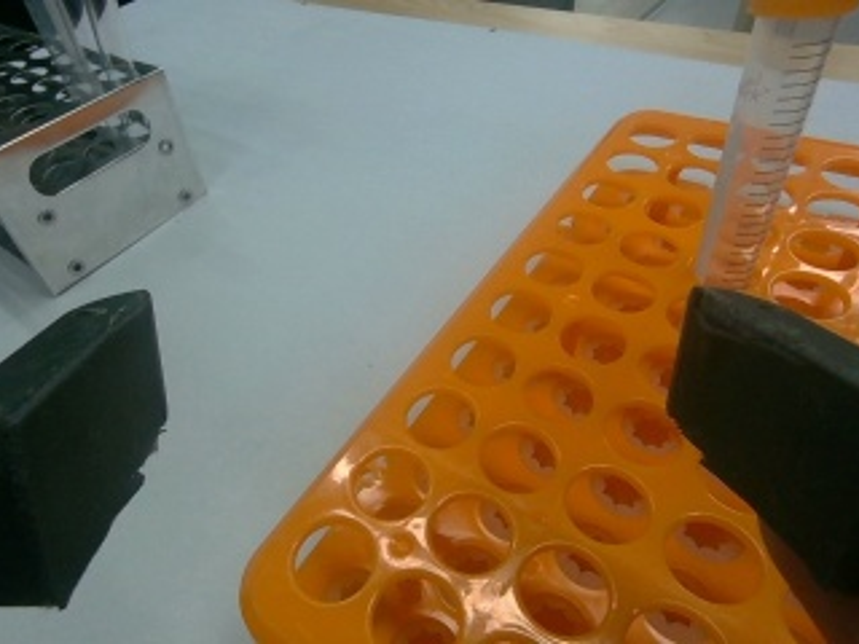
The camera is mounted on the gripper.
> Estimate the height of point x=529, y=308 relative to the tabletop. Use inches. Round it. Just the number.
2
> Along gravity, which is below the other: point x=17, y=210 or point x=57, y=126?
point x=17, y=210
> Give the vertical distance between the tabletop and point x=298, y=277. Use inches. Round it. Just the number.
0
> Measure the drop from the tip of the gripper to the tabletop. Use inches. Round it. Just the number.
4
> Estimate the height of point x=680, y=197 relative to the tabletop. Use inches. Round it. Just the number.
2
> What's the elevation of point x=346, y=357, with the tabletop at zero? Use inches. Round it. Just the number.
0
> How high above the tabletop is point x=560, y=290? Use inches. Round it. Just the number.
2
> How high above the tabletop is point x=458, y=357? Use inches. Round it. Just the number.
2
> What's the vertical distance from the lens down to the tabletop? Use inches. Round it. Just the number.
7
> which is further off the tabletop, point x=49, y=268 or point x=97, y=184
point x=97, y=184
